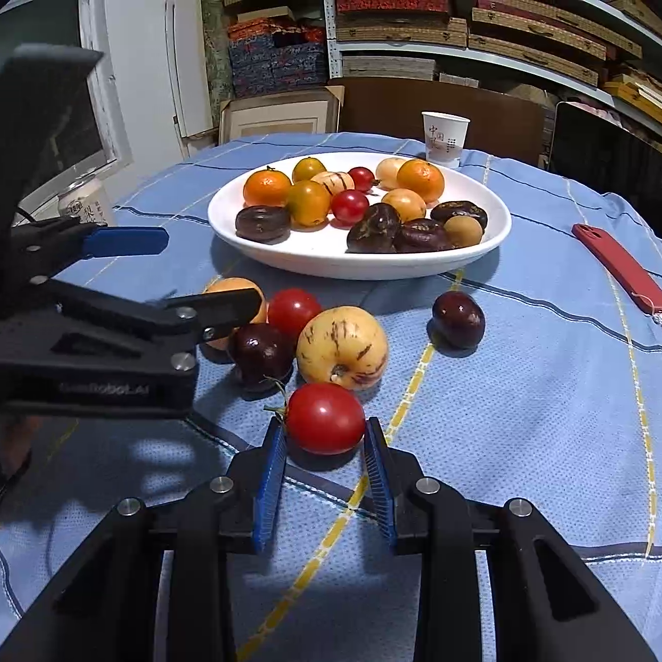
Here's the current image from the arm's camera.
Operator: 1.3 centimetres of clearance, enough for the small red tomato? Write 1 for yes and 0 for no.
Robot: 0
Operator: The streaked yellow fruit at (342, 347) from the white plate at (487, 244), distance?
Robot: roughly 11.7 centimetres
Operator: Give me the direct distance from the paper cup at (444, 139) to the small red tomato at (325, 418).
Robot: roughly 43.9 centimetres
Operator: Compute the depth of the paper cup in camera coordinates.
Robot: roughly 35.3 centimetres
